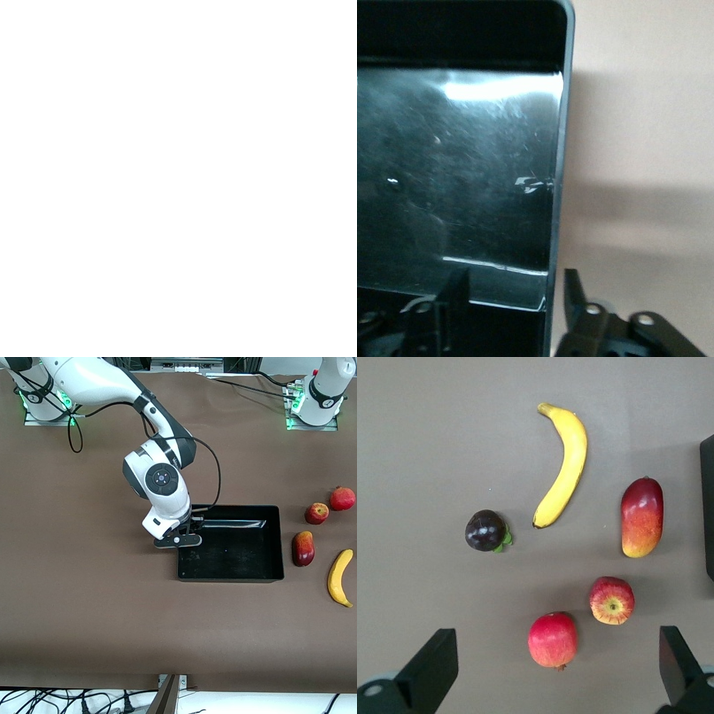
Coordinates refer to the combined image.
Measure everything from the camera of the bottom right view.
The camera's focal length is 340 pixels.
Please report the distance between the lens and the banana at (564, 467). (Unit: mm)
It's about 507 millimeters away.
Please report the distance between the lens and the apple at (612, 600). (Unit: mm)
It's about 499 millimeters away.
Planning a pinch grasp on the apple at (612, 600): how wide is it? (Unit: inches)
Something like 2.6 inches.
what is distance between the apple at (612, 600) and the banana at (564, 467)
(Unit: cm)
I get 20.6 centimeters.
